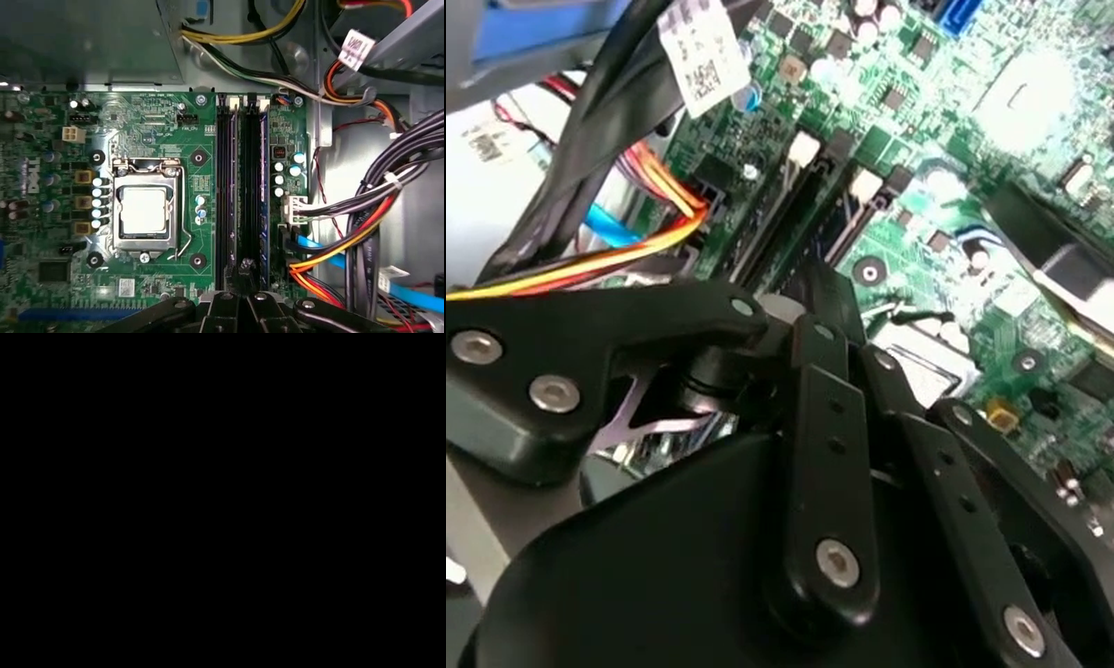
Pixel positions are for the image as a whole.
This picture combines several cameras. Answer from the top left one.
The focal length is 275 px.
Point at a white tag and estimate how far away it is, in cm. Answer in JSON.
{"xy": [355, 47], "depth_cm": 13.5}
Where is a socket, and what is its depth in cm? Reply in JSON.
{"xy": [144, 209], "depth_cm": 19.6}
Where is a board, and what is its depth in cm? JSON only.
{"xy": [139, 125], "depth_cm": 20.4}
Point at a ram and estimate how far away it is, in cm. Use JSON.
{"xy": [264, 188], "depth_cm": 18.1}
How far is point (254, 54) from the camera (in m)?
0.218
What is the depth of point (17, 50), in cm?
16.0
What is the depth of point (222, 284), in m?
0.193
